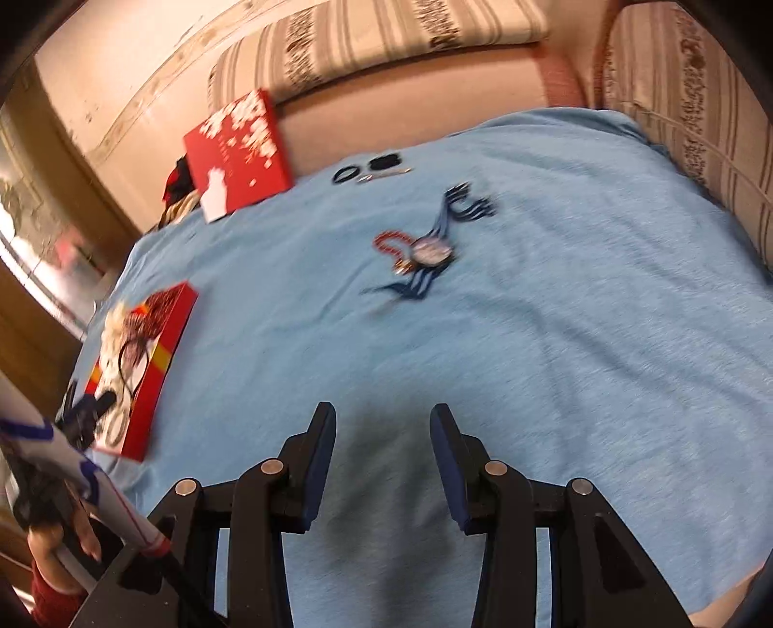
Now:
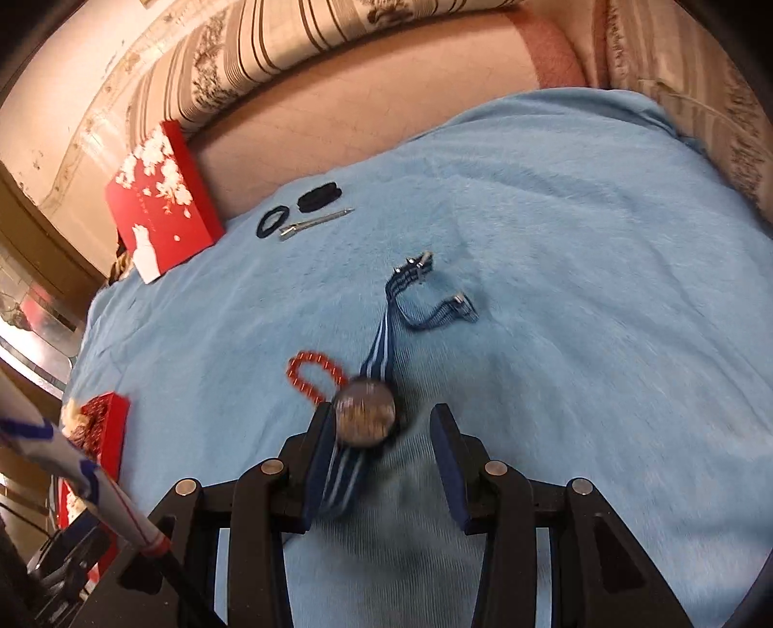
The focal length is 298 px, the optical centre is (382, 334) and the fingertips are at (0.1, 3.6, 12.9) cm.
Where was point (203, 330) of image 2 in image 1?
[291, 232]
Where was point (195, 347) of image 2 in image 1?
[283, 242]
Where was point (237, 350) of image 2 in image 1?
[333, 233]
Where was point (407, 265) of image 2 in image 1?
[452, 189]
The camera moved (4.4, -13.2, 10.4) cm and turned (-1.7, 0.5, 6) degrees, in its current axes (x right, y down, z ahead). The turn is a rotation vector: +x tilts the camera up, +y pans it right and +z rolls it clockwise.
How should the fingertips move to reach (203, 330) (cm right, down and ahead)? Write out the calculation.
Match in image 1: (291, 232)
Lens distortion: too large to triangulate
Depth by eye: about 27.0 cm
Right of the camera: about -18.6 cm
Down from the camera: about -0.4 cm
From the fingertips = (right, down, depth) - fingertips = (-18.6, -0.4, 27.0) - (0.1, 3.6, 12.9) = (-18.7, -4.0, 14.1) cm
If I closed now, would that point be between the fingertips? no
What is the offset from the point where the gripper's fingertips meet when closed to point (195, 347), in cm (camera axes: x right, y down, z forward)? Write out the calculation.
Match in image 1: (283, 242)
Lens distortion: too large to triangulate
Depth by eye: about 26.1 cm
Right of the camera: about -19.0 cm
Down from the camera: about 1.4 cm
From the fingertips = (right, down, depth) - fingertips = (-19.0, 1.4, 26.1) - (0.1, 3.6, 12.9) = (-19.1, -2.2, 13.2) cm
If I closed now, would that point be between the fingertips? no
